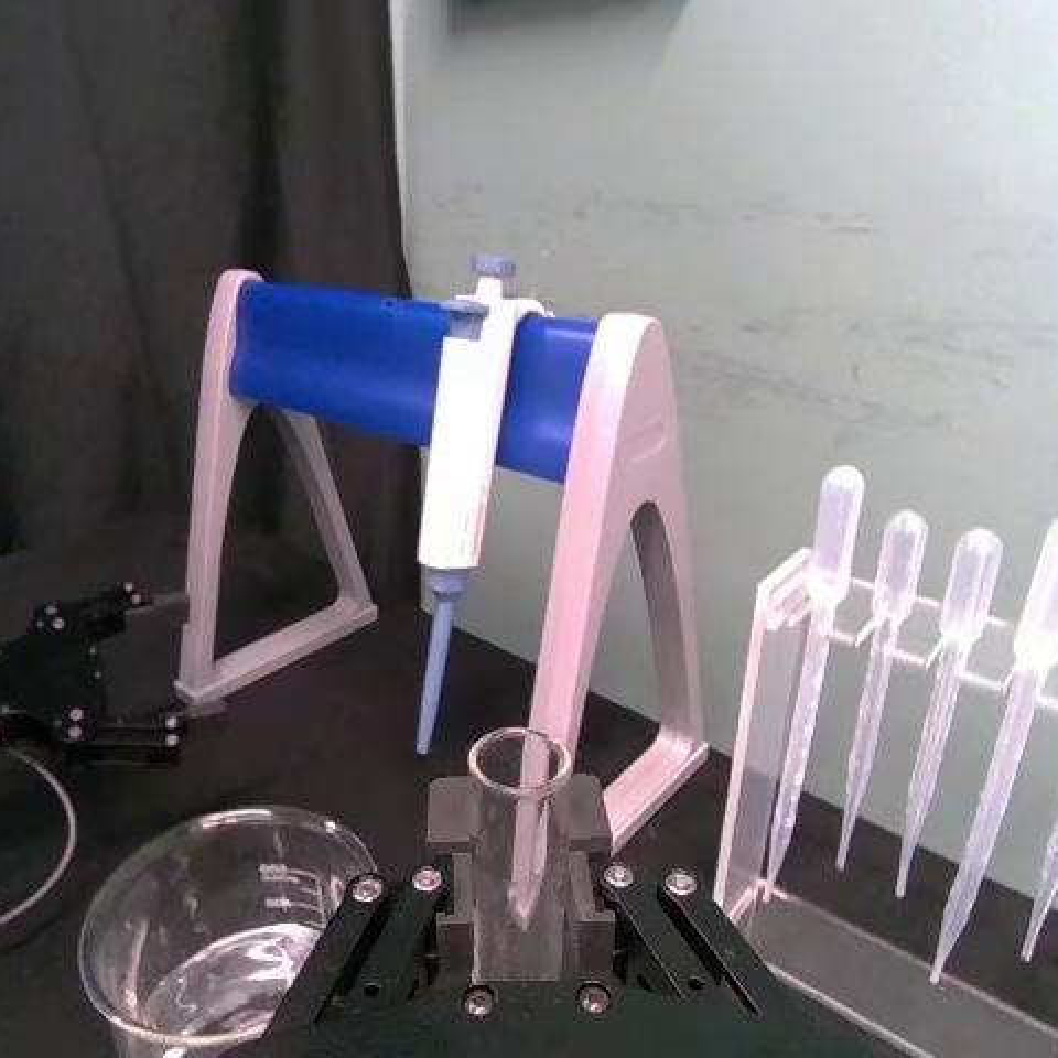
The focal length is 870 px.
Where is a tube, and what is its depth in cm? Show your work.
Location: (521, 770)
Edges: (472, 855), (565, 855)
Apparent size = 565 - 472 = 93 px
True size ≈ 1.5 cm
Distance from the camera = focal length * true size / apparent size = 870 * 1.5 / 93 = 14.0 cm
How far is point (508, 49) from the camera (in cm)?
81.8
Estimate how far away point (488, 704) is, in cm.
59.1
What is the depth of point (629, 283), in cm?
81.0
